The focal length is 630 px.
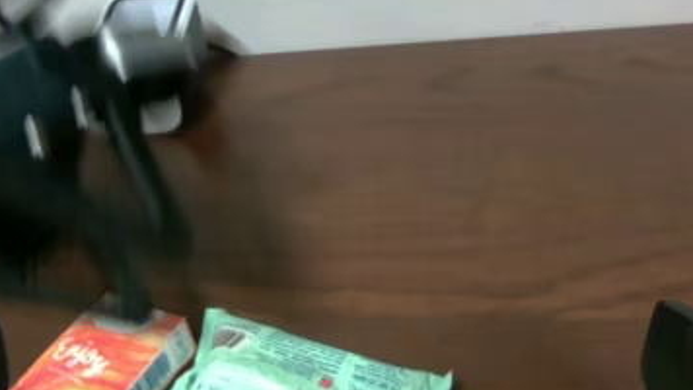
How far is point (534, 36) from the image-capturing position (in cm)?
58.7

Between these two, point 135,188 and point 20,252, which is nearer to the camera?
point 135,188

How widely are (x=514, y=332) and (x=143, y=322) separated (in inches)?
6.84

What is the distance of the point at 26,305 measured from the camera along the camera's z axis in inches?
14.36

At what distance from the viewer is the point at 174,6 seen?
0.53m

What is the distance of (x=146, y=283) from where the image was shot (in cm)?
36.9

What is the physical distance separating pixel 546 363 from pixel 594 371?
0.067ft

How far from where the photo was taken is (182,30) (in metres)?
0.51

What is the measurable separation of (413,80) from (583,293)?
0.27 metres

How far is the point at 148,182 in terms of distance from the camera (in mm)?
227

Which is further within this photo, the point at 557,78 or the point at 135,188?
the point at 557,78

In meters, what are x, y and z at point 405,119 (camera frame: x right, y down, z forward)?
(0.045, -0.059, 0.489)

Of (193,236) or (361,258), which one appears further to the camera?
(193,236)

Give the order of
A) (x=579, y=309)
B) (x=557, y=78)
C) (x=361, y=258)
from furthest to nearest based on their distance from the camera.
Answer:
(x=557, y=78)
(x=361, y=258)
(x=579, y=309)

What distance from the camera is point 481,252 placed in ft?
1.18

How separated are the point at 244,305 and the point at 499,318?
133mm

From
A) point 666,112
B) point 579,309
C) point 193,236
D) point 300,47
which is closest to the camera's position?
point 579,309

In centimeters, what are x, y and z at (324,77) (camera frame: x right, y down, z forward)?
(-2.1, -10.7, 56.5)

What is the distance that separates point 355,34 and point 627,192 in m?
0.31

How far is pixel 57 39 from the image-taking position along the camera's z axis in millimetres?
232

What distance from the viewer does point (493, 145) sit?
1.460 ft

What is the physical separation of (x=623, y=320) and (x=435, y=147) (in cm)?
18.4

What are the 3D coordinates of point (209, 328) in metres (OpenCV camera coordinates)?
(-0.067, 0.064, 0.312)
